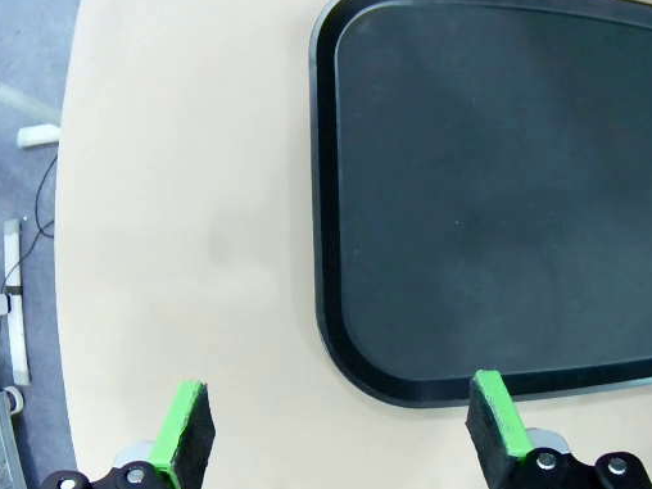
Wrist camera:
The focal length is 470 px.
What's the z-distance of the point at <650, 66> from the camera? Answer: About 258 mm
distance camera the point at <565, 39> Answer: About 264 mm
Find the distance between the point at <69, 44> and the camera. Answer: About 1212 mm
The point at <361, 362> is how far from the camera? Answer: About 260 mm
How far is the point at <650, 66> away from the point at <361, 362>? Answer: About 289 mm
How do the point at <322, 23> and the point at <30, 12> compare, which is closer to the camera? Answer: The point at <322, 23>
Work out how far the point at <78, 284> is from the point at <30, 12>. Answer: About 1545 mm
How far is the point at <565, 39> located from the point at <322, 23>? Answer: About 163 mm
